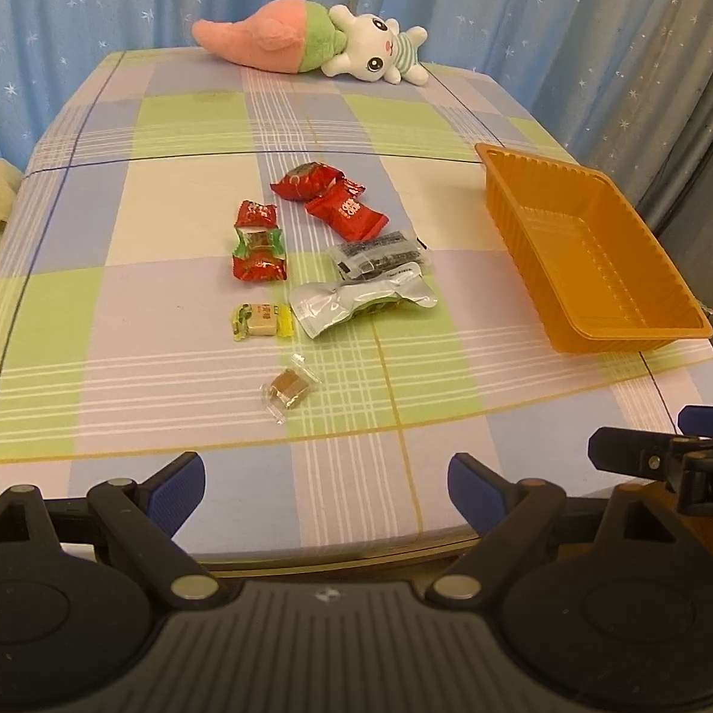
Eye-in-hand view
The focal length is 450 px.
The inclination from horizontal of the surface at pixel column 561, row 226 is 1°.
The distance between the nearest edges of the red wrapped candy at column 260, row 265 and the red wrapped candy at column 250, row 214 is 1.8 inches.
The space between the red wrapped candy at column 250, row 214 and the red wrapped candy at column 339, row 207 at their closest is 1.1 inches.
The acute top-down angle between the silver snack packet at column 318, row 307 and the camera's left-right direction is 23°.
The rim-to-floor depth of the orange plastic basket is 2.5 inches.
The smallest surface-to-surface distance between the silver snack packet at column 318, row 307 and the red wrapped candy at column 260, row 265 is 0.5 inches.
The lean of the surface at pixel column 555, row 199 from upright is 16°.
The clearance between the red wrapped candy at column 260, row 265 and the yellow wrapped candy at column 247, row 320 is 0.9 inches.
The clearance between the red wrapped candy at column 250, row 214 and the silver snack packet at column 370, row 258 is 2.3 inches.
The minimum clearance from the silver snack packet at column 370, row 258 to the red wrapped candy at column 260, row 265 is 1.7 inches.
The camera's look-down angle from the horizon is 55°.
